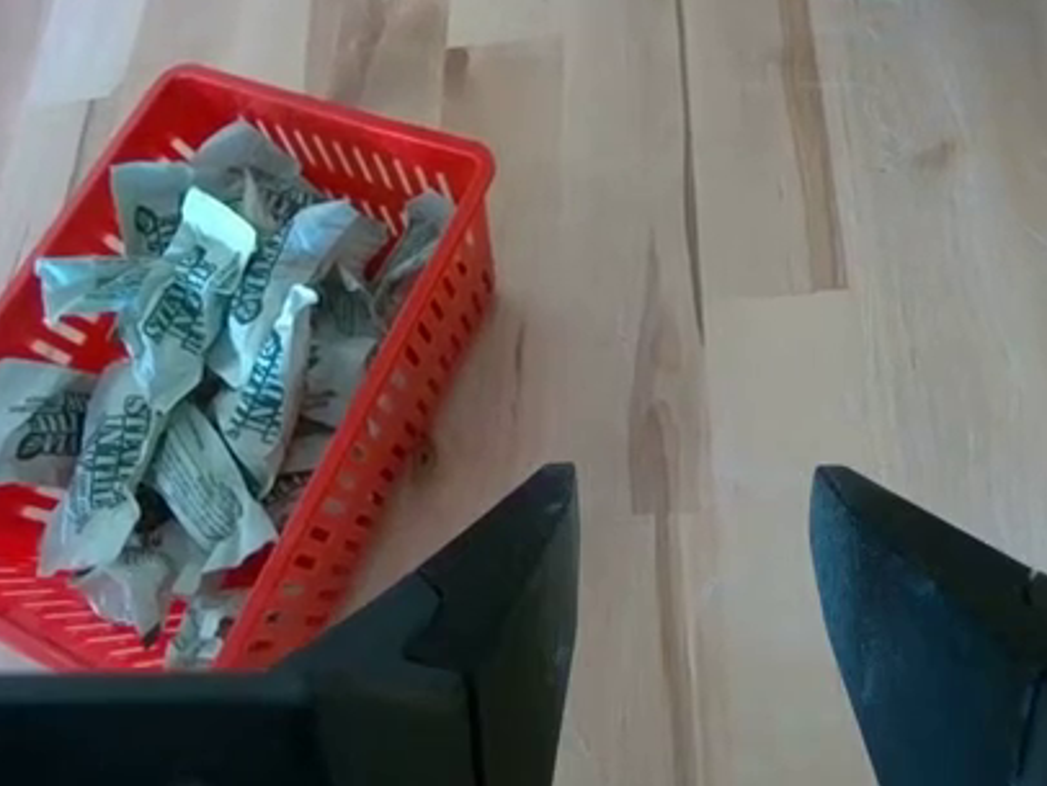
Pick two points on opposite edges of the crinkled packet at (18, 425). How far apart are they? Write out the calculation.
Actual span ≈ 3.2 cm
Edge pixels: (6, 483), (32, 362)
Apparent span = √((32 - 6)² + (483 - 362)²) = 124 px
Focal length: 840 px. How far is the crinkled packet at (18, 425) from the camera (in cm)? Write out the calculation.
Depth = focal length × actual span / apparent span = 840 × 3.2 / 124 = 21.7 cm
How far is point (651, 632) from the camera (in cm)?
21.7
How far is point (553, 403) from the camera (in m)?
0.246
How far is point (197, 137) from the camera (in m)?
0.248
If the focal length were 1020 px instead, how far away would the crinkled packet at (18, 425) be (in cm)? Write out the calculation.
Depth = focal length × actual span / apparent span = 1020 × 3.2 / 124 = 26.3 cm
